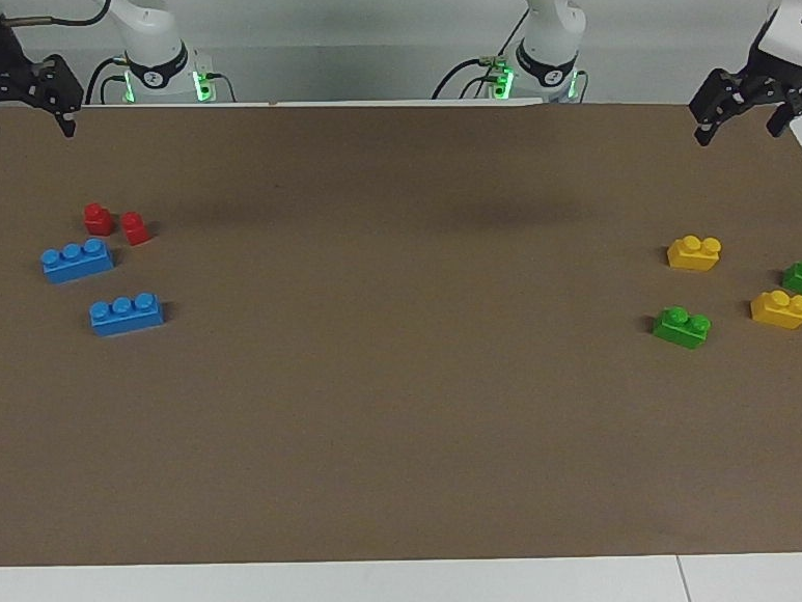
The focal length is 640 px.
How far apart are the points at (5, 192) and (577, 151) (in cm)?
102.7
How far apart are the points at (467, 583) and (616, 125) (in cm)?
85.3
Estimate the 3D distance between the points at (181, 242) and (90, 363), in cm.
23.7
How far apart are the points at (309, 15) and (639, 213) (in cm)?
111.0
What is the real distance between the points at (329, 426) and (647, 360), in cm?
47.9
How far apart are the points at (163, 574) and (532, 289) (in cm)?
65.4
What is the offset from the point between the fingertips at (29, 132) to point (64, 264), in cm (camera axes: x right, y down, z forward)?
-7.3, 16.5, 24.5
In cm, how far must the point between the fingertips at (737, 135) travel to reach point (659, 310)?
32.3
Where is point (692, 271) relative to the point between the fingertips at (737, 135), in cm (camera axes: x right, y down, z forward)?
8.4, 18.1, 26.3
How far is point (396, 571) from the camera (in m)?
0.776
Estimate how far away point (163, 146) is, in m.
1.179
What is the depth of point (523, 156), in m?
1.179
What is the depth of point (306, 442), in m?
0.867
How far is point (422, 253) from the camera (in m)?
1.049
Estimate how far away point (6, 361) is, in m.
0.927
